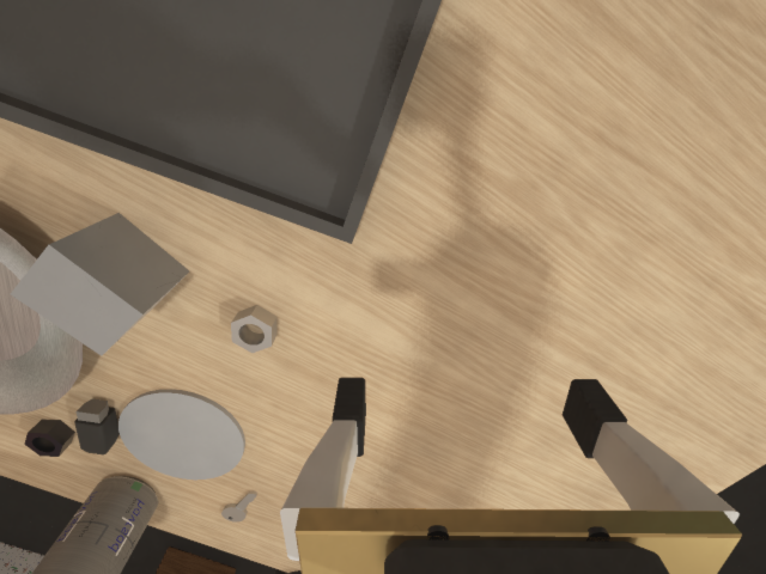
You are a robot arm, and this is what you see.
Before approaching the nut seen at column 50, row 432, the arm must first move 28.2 centimeters left and 13.4 centimeters down.
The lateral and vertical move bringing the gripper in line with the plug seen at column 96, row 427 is 23.7 centimeters left and 12.1 centimeters down.
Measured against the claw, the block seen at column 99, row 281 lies left.
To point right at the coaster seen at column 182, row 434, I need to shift 18.7 centimeters left and 14.4 centimeters down.
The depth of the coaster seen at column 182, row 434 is 30.3 centimeters.
